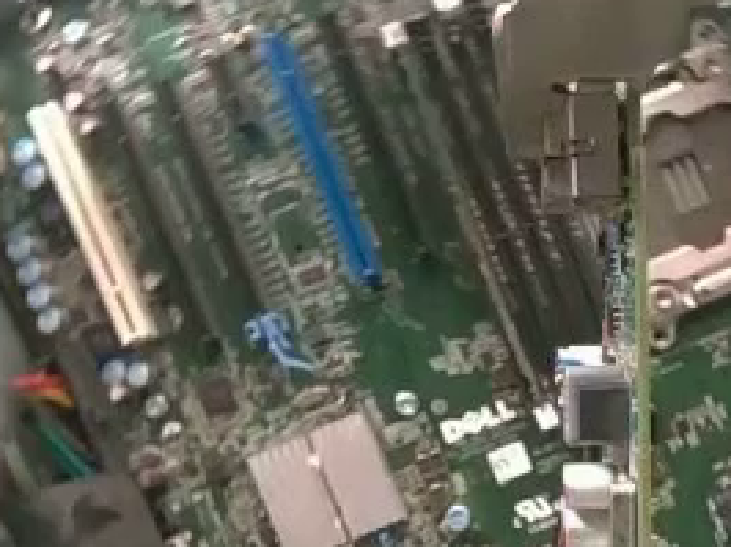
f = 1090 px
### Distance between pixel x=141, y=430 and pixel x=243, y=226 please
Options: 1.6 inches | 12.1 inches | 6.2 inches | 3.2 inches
3.2 inches

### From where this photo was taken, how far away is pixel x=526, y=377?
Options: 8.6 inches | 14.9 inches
14.9 inches

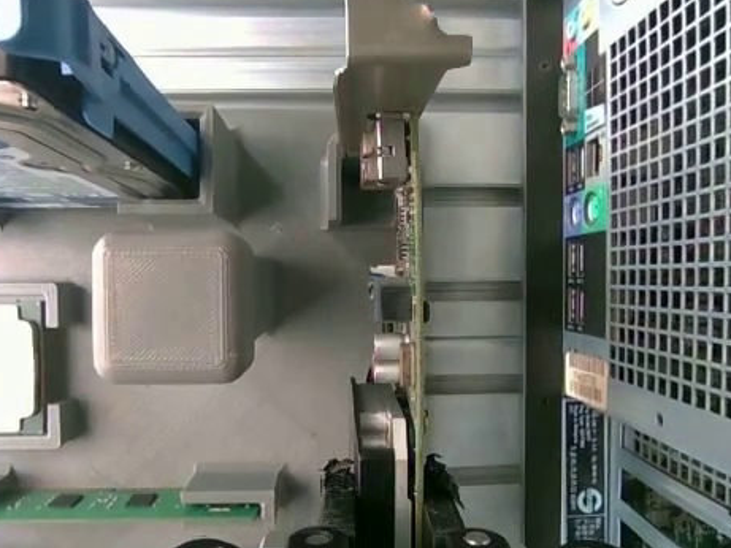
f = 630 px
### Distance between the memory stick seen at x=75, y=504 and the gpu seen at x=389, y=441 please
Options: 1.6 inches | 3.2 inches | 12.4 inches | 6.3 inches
6.3 inches

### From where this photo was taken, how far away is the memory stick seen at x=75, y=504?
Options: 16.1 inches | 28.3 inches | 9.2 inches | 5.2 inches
9.2 inches

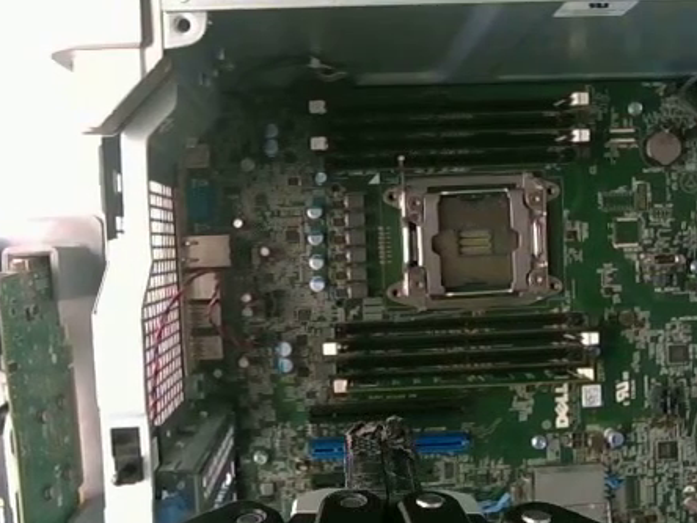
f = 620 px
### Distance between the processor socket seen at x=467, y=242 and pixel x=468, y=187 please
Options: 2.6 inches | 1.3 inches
1.3 inches

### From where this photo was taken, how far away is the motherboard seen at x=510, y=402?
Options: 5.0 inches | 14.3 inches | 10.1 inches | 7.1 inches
14.3 inches

